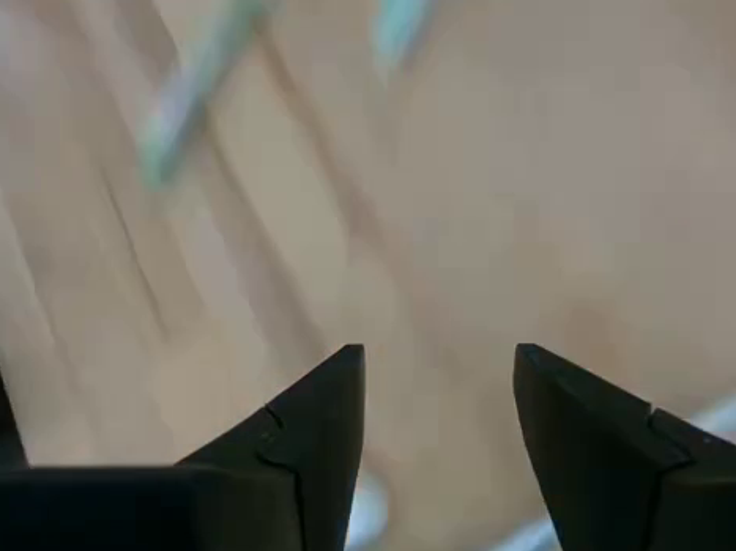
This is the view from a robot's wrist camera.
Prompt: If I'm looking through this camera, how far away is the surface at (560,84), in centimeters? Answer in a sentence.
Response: The surface at (560,84) is at a depth of 20.1 cm.

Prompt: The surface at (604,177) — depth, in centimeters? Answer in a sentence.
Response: Measured from the camera, the surface at (604,177) is 19.1 cm away.

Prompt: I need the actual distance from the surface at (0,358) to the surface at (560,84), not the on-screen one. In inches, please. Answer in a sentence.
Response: Measured point to point, the surface at (0,358) and the surface at (560,84) are 13.2 in apart.

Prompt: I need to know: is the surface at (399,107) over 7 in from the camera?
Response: Yes.

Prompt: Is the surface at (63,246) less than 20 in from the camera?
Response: Yes.

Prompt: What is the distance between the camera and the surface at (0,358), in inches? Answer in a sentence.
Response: The camera sees the surface at (0,358) at a depth of 12.0 in.

